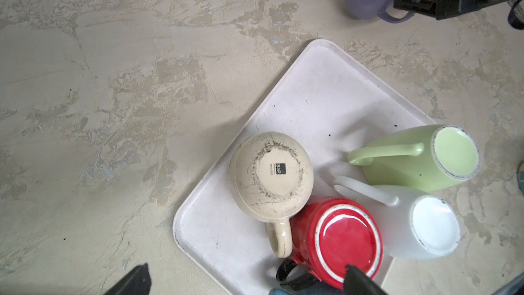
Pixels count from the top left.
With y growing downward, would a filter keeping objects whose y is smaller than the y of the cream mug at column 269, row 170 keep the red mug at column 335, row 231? no
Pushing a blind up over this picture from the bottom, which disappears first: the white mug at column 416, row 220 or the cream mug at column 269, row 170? the white mug
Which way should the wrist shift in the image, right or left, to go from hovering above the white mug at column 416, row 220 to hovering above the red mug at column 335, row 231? left
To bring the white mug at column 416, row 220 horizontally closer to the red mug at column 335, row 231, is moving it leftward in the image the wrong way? no
